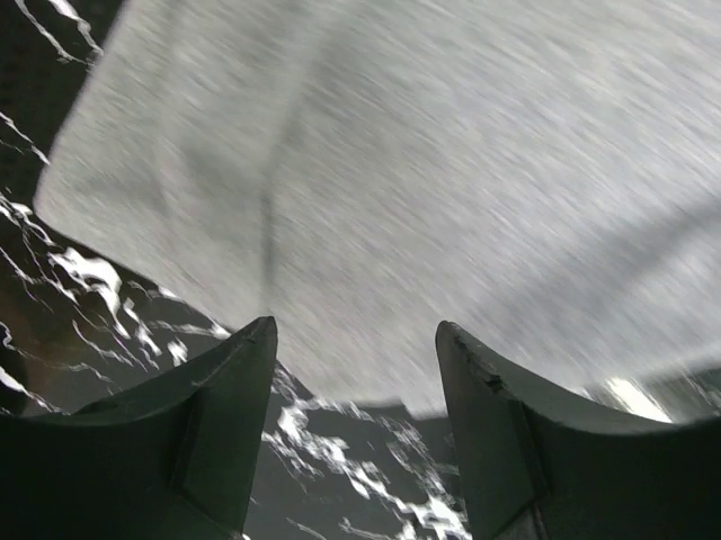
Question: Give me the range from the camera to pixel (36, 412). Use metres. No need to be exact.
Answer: 0.30 m

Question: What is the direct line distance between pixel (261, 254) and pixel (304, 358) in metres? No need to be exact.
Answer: 0.06 m

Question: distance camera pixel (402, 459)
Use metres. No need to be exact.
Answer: 0.26 m

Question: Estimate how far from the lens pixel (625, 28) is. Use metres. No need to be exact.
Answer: 0.15 m

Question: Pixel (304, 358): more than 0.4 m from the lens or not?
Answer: no

